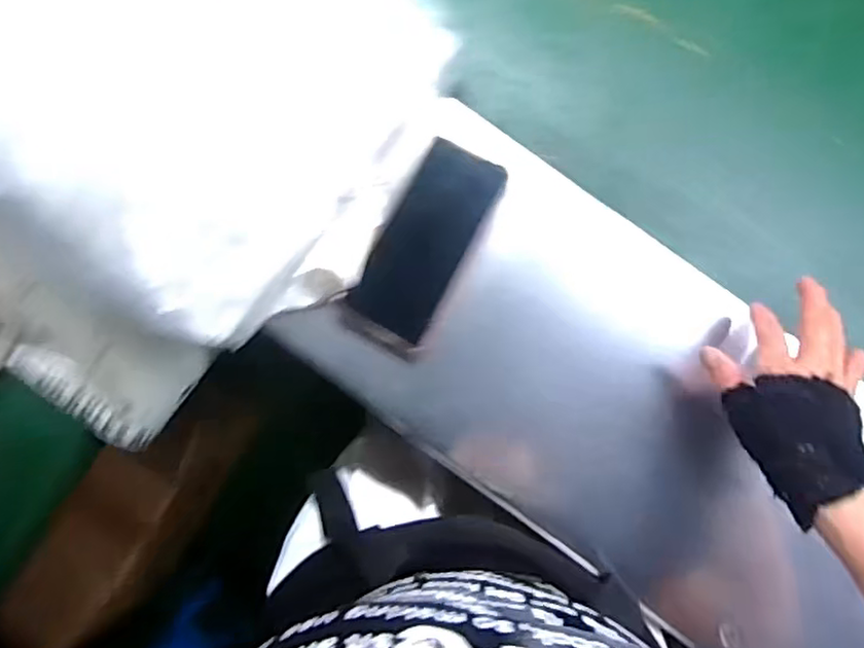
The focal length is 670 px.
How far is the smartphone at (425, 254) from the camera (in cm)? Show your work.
Edge pixels: (473, 154), (378, 326)
True size parallel to the image plane ≈ 15.4 cm
Size in the image = √((473 − 378)² + (326 − 154)²) = 196 px
Distance = focal length × true size ÷ size in the image = 670 × 15.4 ÷ 196 = 52.6 cm
